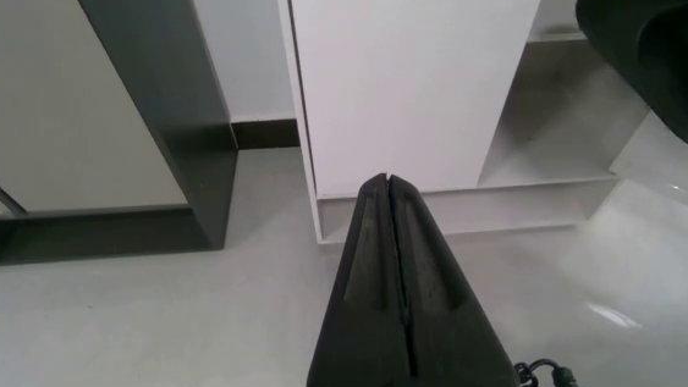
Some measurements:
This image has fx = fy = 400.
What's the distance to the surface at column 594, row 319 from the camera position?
24.1 in.
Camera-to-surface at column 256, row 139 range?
33.1 in.
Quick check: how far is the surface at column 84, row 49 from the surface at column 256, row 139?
17.5 in.
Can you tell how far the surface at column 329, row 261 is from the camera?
26.9 in.
